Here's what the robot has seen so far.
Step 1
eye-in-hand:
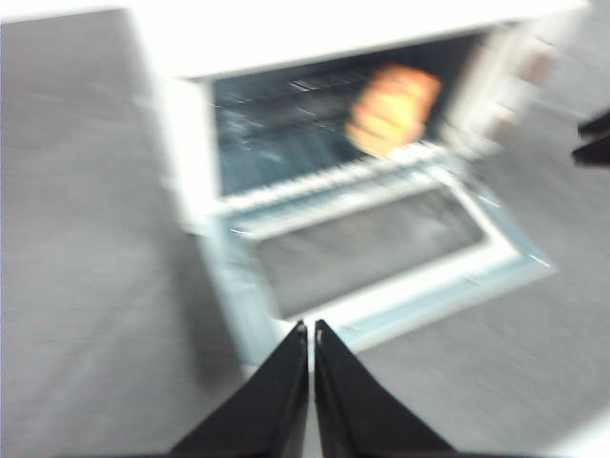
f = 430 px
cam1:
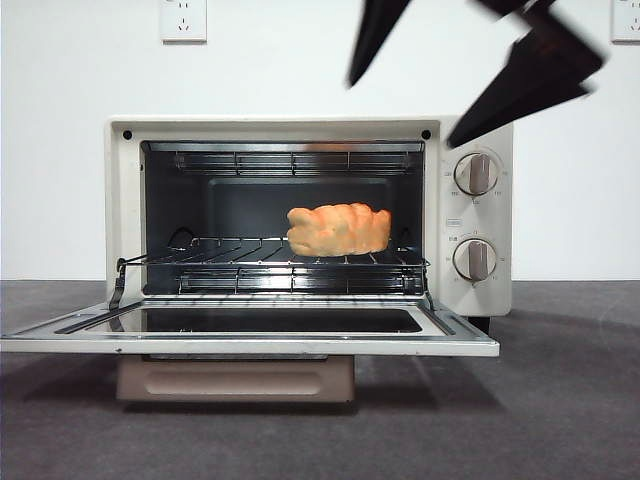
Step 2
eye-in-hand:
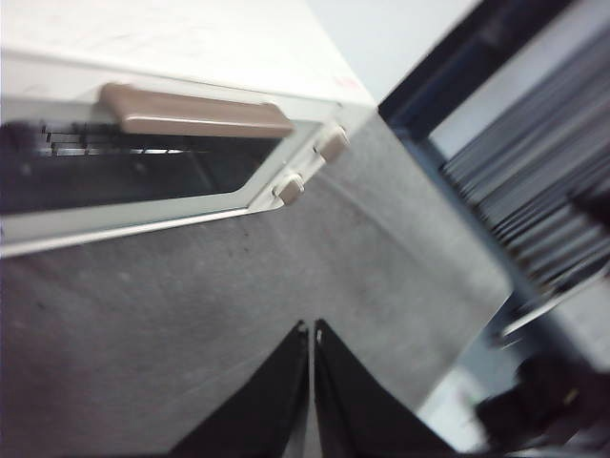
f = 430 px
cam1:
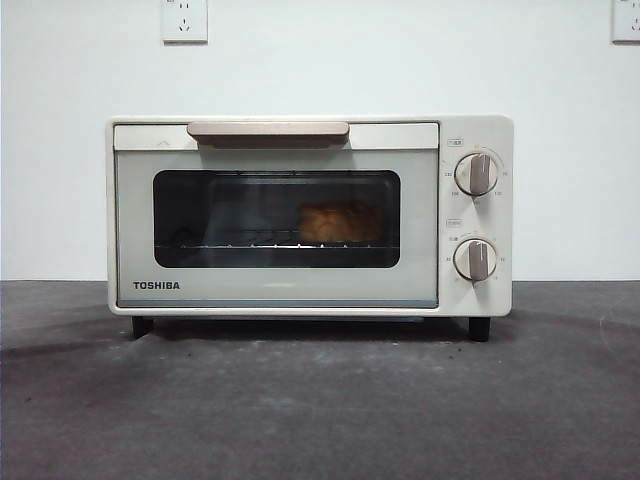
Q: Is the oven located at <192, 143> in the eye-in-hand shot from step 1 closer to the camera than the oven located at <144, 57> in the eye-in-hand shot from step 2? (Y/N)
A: N.
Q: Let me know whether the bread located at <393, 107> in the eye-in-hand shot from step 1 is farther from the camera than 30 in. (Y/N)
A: N.
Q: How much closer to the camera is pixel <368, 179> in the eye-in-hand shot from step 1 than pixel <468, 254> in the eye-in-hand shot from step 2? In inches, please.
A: 17.2
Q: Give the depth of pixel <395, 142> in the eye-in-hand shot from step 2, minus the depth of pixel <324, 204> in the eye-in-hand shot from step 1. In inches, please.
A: 22.0
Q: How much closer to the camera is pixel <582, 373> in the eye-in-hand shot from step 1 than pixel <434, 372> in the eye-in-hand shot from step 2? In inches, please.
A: 7.7
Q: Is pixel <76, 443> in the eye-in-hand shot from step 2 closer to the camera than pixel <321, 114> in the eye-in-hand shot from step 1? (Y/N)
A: Y.
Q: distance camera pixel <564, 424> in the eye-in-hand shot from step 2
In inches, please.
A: 18.1
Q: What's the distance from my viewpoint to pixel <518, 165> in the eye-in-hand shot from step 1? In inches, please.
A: 21.1
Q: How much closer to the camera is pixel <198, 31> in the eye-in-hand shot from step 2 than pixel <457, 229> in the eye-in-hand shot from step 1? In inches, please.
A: 7.3
